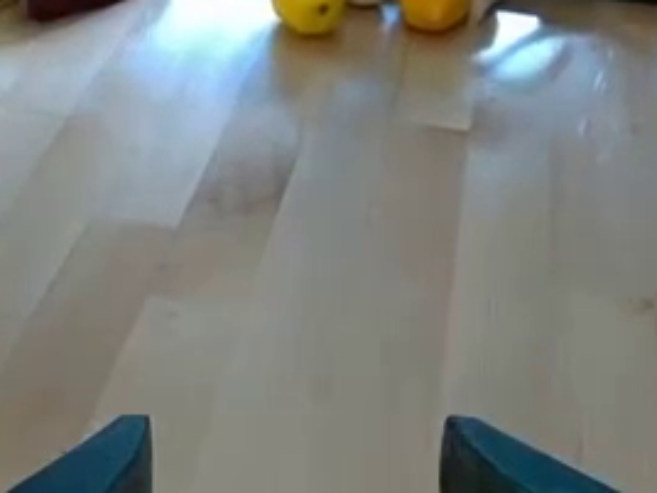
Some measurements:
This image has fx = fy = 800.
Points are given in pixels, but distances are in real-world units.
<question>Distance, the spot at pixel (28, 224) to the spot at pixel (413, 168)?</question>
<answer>21.2 cm or so.</answer>
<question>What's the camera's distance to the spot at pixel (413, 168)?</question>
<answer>Roughly 45.7 cm.</answer>
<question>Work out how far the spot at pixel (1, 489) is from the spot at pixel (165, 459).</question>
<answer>Close to 6.6 cm.</answer>
